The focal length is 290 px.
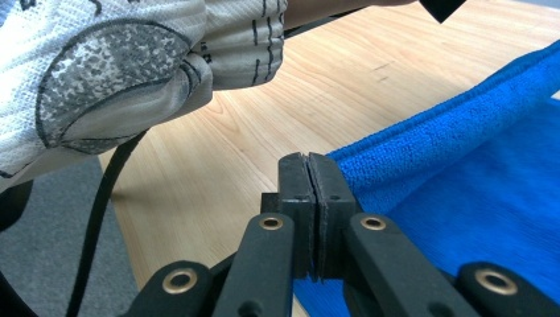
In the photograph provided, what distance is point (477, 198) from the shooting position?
0.209 metres

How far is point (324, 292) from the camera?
177 mm

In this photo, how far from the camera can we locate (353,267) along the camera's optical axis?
0.229 feet

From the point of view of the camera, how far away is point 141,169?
0.900ft

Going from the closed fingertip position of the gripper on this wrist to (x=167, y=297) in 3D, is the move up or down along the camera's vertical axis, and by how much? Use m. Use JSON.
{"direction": "down", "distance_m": 0.018}

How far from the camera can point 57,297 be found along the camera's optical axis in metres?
0.876

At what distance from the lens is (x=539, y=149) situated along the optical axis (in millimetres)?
233

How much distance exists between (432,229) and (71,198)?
135.0 centimetres

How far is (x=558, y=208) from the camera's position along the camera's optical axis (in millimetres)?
197

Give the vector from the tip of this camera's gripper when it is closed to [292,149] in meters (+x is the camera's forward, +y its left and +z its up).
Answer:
(0.156, -0.003, 0.014)

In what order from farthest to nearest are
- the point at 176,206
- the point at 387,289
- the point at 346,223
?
1. the point at 176,206
2. the point at 346,223
3. the point at 387,289

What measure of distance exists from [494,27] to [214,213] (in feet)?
1.440

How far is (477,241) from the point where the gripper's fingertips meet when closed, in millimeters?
150

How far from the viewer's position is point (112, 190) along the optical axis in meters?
0.260

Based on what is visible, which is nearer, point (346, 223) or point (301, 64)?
point (346, 223)

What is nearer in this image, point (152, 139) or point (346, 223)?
point (346, 223)

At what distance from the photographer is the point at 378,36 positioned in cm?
40.5

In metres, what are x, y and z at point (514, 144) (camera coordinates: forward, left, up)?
(0.240, -0.198, 0.011)

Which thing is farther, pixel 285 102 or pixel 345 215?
pixel 285 102

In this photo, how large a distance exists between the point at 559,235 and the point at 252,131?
0.246m

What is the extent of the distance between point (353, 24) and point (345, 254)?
44.4cm

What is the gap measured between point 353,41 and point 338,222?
15.15 inches

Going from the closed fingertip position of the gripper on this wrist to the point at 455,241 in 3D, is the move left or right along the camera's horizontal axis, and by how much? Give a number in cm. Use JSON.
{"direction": "right", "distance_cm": 10.8}

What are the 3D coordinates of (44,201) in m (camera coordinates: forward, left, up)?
(1.154, 0.953, -0.176)

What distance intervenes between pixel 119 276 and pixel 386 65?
0.981 meters

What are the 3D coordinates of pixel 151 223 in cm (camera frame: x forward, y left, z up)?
(23.0, 10.3, -5.3)

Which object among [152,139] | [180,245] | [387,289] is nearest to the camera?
[387,289]
